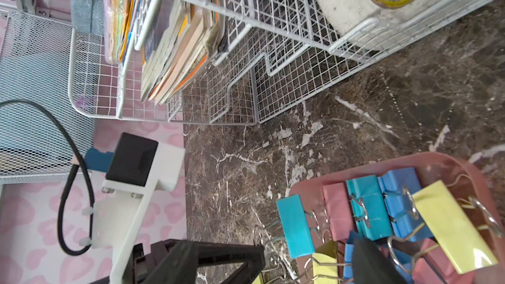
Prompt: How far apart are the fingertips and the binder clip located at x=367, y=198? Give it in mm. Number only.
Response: 160

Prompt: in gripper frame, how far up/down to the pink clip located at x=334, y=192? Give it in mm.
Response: 98 down

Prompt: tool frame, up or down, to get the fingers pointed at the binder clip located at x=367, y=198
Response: down

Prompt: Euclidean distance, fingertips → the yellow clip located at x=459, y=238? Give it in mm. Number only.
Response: 141

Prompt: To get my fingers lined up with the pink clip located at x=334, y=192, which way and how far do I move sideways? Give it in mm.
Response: 65 to the right

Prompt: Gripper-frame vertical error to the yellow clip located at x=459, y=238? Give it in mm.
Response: 53 down

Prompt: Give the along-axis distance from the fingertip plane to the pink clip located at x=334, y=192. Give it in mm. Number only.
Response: 136

